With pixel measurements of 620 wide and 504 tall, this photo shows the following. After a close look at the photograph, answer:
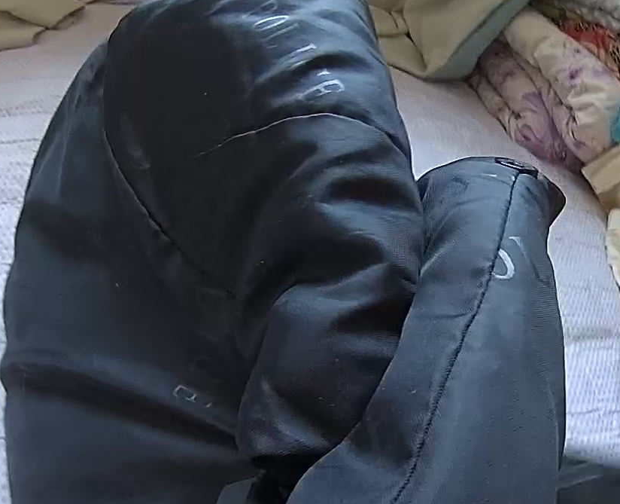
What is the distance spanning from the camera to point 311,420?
8.9 centimetres

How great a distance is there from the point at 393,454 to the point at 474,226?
5.8cm

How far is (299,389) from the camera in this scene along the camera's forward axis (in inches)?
3.57

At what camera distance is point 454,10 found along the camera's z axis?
27.10 inches

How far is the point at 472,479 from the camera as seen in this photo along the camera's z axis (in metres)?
0.062

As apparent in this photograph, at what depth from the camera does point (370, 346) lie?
9.1cm

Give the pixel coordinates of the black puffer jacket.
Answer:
(213,240)

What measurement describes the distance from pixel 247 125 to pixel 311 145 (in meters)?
0.024

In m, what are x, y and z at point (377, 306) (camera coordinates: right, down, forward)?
(0.014, 0.011, 0.096)

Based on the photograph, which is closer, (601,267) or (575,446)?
(575,446)

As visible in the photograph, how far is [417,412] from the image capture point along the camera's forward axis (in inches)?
2.82

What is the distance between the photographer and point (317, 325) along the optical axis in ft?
0.308

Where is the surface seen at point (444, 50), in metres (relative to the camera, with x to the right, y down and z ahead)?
(0.207, -0.334, 0.682)

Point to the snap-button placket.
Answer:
(514,169)

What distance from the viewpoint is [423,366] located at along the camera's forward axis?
0.078 meters

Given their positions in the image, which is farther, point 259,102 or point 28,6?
point 28,6

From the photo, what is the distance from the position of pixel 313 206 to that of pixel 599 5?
2.413 feet

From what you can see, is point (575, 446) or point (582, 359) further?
point (582, 359)
